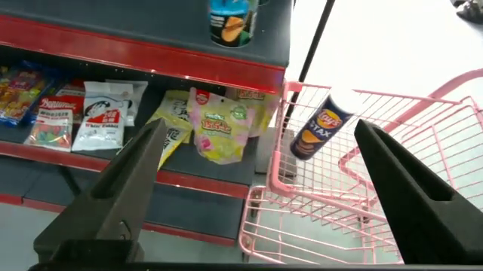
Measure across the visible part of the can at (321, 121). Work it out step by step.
Physical span ~ 6.1 cm
Endpoints: (313, 115), (336, 132)
Span in pixels = sqrt((336 - 313)**2 + (132 - 115)**2) = 29 px
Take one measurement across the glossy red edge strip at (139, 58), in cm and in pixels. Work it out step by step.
Physical span ~ 3.9 cm
Endpoints: (137, 69), (142, 42)
Span in pixels = sqrt((142 - 137)**2 + (69 - 42)**2) = 27 px
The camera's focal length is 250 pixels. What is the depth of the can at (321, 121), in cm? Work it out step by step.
Distance from the camera = focal length * physical span / span in pixels = 250 * 6.1 / 29 = 52.6 cm
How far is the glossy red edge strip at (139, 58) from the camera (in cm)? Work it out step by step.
Distance from the camera = focal length * physical span / span in pixels = 250 * 3.9 / 27 = 36.1 cm
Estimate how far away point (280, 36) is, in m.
0.37
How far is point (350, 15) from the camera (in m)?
2.40
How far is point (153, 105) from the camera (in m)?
0.81
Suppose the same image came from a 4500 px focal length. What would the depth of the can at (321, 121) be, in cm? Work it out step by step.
Distance from the camera = focal length * physical span / span in pixels = 4500 * 6.1 / 29 = 946.6 cm
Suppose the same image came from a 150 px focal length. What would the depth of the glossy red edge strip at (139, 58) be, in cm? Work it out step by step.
Distance from the camera = focal length * physical span / span in pixels = 150 * 3.9 / 27 = 21.7 cm
